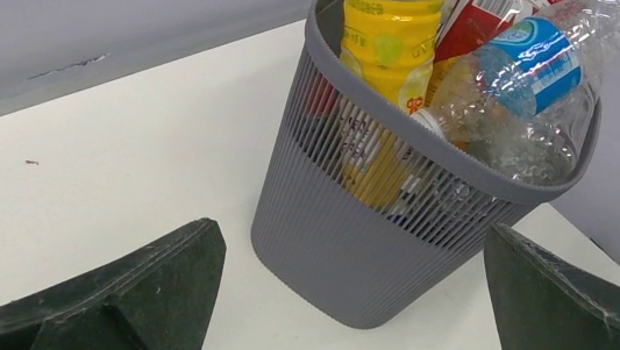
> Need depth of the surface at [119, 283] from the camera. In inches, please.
The camera is separated from the surface at [119, 283] by 3.9 inches.
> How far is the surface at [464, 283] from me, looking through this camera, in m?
The surface at [464, 283] has a depth from the camera of 0.639 metres.
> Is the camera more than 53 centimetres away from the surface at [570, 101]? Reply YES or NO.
NO
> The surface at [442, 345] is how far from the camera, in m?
From the viewpoint of this photo, the surface at [442, 345] is 0.573 metres away.
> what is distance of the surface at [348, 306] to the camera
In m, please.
The camera sees the surface at [348, 306] at a depth of 0.522 metres.
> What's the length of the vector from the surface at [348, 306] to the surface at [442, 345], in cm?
Straight-line distance, the surface at [348, 306] to the surface at [442, 345]: 14.0 centimetres.
